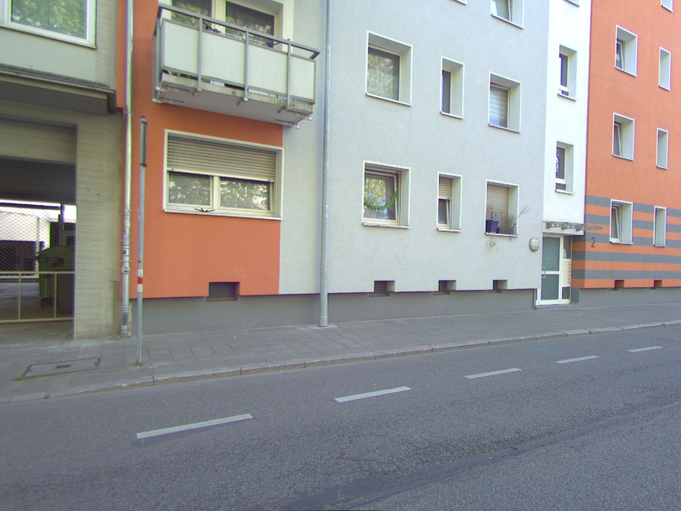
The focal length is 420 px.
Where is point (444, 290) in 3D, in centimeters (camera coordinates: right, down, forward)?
(268, 85, 1071)

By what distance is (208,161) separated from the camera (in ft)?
25.9

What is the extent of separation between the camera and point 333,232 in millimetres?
8840

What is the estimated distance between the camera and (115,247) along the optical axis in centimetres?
708

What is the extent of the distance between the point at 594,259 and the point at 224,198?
11.8 metres

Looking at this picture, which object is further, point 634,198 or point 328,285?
point 634,198

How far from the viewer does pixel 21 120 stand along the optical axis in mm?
6933

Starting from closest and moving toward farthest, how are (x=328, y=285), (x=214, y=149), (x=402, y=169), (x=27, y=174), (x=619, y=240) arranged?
1. (x=214, y=149)
2. (x=328, y=285)
3. (x=402, y=169)
4. (x=27, y=174)
5. (x=619, y=240)

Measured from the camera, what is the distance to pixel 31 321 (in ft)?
25.7

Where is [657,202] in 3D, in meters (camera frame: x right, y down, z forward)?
(11.66, -1.87, 15.26)

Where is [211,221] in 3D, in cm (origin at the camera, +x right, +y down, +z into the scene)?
(-234, -60, 763)

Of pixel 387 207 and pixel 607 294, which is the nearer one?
pixel 387 207

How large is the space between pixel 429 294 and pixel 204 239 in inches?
218

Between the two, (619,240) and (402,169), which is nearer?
(402,169)

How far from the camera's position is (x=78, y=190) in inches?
268

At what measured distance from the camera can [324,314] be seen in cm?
893

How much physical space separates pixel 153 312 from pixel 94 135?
2980mm

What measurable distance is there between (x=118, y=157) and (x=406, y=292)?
652 centimetres

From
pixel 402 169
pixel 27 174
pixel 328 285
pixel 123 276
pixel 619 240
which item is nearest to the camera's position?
pixel 123 276

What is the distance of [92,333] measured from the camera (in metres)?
6.92

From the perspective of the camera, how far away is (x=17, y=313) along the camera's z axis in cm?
859

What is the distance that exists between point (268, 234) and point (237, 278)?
39.2 inches

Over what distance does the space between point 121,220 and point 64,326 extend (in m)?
2.19
